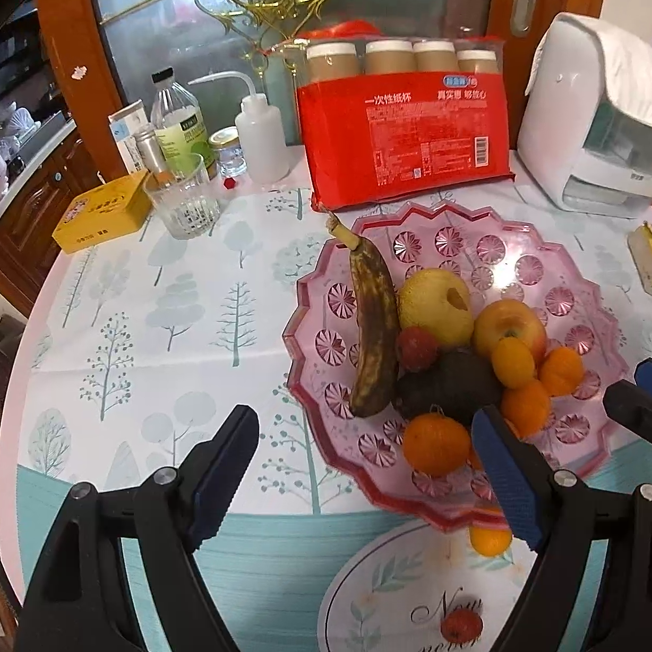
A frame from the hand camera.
the yellow box at (113, 210) vs the small red fruit at (414, 344) farther = yellow box
which nearer the pink tray at (503, 258) or the small orange at (562, 371) = small orange
real distance the pink tray at (503, 258) to the yellow box at (113, 210) (cm) = 51
required jaw opening for the small red fruit at (414, 344) (cm) = 3
